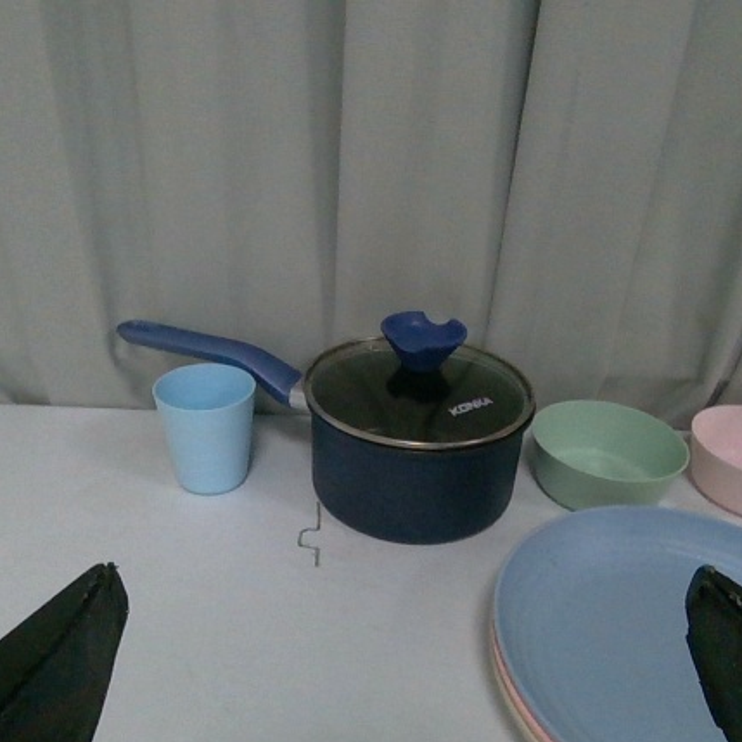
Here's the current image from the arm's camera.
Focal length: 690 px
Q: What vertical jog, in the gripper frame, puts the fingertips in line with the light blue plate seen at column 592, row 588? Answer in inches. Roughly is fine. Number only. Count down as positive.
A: 10
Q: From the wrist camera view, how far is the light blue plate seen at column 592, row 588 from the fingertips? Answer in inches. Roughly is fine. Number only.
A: 15
